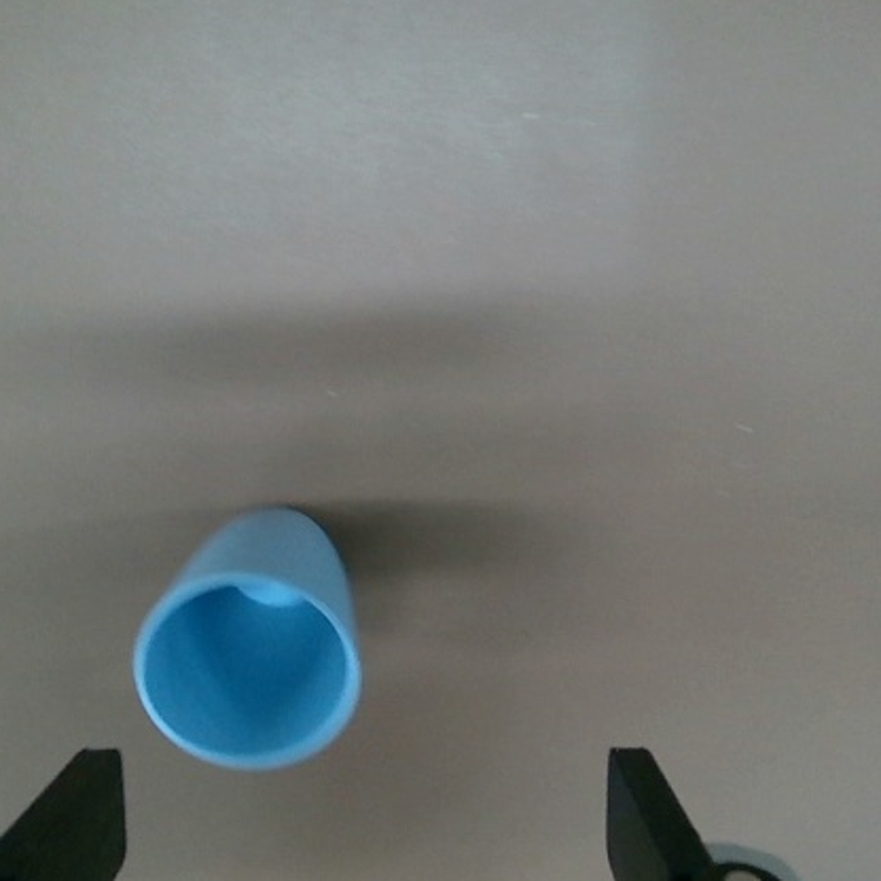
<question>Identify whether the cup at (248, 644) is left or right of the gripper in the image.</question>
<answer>left</answer>
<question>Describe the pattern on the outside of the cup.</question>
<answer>Plain, with no pattern.</answer>
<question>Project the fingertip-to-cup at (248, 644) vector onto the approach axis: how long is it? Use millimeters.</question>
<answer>207</answer>
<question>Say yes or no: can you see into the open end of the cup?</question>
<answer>Yes, the cup's open end faces the camera and its inside is visible.</answer>
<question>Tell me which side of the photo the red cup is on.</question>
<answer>Left side, but it's blue, not red.</answer>
